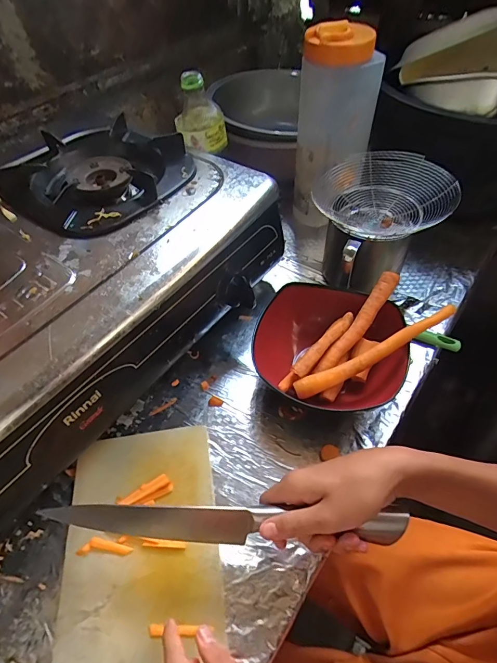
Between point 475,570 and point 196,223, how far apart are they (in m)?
0.476

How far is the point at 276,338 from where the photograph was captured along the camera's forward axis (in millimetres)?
492

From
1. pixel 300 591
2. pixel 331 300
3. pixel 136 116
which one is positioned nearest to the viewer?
pixel 300 591

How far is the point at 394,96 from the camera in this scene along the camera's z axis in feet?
1.944

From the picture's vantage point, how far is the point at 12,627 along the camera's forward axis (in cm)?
34.8

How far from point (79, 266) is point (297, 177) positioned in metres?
0.415

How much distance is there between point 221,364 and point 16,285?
0.253 m

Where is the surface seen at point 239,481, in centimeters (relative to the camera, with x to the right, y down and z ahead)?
(-0.9, 16.4, 42.0)

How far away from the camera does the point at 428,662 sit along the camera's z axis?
37.4cm

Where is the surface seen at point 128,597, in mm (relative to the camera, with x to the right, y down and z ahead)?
(-110, 243, 350)

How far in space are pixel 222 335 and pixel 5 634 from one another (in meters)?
0.381

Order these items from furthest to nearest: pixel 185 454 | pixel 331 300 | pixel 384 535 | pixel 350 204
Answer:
pixel 350 204 > pixel 331 300 > pixel 185 454 > pixel 384 535

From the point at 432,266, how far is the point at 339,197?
7.61 inches

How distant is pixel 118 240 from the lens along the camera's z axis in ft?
1.408

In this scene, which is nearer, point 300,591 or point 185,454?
point 300,591

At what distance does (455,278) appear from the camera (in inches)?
23.39

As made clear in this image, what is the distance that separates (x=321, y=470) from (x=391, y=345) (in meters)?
0.187

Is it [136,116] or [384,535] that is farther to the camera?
[136,116]

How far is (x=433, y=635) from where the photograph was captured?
381mm

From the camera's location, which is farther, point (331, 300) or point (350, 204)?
point (350, 204)

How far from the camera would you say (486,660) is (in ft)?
1.179

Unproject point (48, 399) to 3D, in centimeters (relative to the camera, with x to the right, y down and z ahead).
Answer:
(-16.9, 5.7, 32.3)

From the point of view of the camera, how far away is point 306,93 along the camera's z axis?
1.976ft
